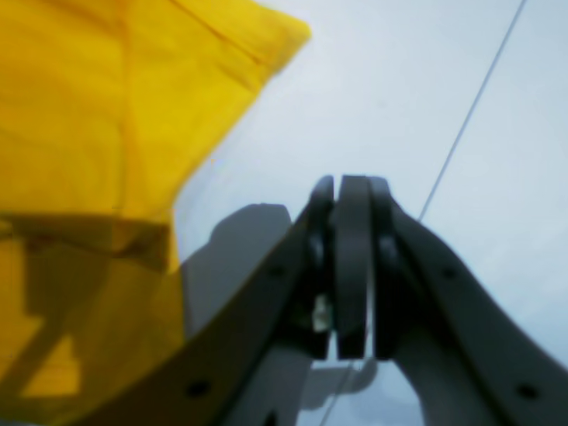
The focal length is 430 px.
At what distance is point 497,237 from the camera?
0.198m

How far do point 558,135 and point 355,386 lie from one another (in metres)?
0.160

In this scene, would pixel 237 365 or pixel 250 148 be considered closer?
pixel 237 365

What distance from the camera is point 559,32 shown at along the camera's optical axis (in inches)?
7.37

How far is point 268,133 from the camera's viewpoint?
0.176 m

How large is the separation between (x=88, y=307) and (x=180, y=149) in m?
0.070

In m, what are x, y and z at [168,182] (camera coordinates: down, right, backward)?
(-0.011, -0.042, -0.171)

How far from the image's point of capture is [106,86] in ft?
0.548

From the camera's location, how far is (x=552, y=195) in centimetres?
19.9

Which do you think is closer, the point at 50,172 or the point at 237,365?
the point at 237,365

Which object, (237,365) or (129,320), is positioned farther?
(129,320)

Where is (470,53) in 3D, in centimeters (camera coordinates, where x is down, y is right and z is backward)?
(-7.2, 8.3, -18.3)

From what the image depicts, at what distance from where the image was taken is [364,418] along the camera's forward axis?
0.201m

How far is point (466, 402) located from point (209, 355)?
0.131ft

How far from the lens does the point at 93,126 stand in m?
0.168

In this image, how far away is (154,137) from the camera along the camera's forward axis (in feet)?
0.557

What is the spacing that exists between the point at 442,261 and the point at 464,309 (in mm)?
16

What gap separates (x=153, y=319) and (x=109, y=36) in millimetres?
104

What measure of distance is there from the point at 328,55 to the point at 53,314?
146mm

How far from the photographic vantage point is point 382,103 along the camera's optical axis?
18.1 cm

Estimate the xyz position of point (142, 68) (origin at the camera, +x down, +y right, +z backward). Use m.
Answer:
(-0.051, -0.049, -0.167)
